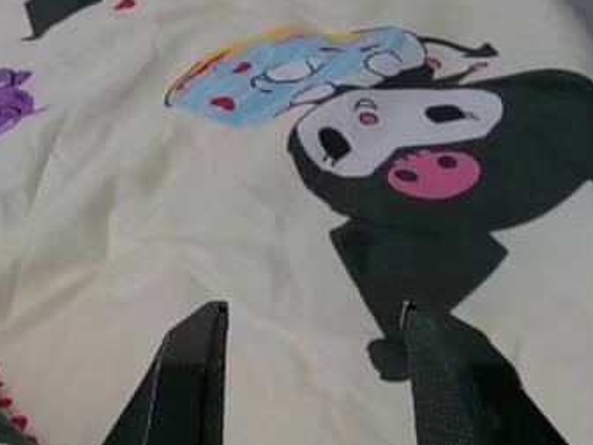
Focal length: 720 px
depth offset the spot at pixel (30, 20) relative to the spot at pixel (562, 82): 22 centimetres.
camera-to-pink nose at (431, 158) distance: 33 centimetres.
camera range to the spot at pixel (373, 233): 29 centimetres.
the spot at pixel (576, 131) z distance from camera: 33 centimetres.
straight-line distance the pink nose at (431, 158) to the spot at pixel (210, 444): 27 centimetres.
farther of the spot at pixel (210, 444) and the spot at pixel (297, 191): The spot at pixel (297, 191).
